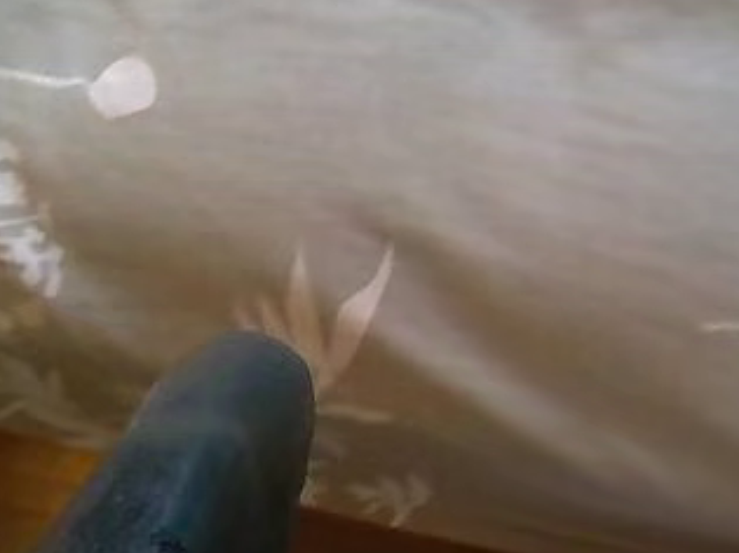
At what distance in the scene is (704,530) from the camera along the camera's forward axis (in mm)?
296

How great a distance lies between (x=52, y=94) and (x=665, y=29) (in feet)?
0.627

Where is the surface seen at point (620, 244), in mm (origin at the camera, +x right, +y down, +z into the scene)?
(74, -10, 275)

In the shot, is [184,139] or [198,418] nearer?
[198,418]

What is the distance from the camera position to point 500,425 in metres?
0.293

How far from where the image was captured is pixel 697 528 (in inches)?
11.67

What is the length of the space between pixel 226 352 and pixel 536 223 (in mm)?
194

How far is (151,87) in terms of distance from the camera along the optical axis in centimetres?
30.7

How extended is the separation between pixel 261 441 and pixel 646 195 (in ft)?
0.713

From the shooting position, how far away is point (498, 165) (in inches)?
11.21

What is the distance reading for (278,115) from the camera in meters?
0.298

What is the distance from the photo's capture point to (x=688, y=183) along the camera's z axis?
275 millimetres

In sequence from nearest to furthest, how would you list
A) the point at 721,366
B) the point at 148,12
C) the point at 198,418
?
the point at 198,418 → the point at 721,366 → the point at 148,12

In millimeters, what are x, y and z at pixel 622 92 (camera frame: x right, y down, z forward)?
(77, -56, 284)

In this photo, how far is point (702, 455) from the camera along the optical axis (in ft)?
0.915

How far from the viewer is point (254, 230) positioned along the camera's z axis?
295mm

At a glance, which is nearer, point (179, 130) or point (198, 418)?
point (198, 418)

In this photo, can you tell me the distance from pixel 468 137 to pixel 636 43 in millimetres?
60

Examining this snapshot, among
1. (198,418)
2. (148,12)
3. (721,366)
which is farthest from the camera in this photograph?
(148,12)

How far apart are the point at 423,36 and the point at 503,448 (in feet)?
0.434

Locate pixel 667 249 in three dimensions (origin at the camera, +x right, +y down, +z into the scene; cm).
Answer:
(8.8, -0.8, 27.2)

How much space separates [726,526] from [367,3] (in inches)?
7.97
